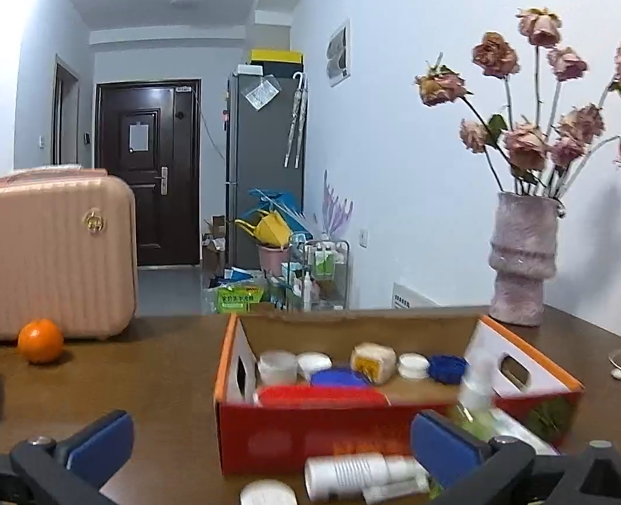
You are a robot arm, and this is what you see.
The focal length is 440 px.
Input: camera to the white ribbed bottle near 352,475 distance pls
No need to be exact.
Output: That's 11 inches.
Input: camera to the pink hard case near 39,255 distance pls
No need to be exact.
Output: That's 20 inches.
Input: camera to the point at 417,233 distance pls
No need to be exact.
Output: That's 63 inches.
